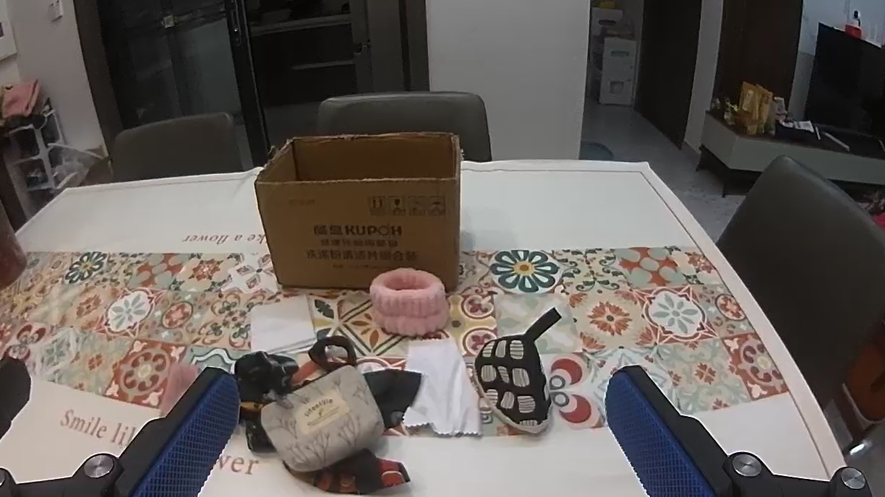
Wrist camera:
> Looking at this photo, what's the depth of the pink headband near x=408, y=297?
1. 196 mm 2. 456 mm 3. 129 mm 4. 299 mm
2. 456 mm
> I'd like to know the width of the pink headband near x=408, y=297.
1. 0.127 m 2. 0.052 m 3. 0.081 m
3. 0.081 m
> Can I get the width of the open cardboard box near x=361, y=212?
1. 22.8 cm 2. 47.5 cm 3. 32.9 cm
1. 22.8 cm
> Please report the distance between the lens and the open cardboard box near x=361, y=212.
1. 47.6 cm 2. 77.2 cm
1. 47.6 cm
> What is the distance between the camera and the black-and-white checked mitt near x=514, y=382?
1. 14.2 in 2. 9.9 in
1. 14.2 in
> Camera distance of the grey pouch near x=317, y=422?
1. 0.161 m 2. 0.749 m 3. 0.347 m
3. 0.347 m
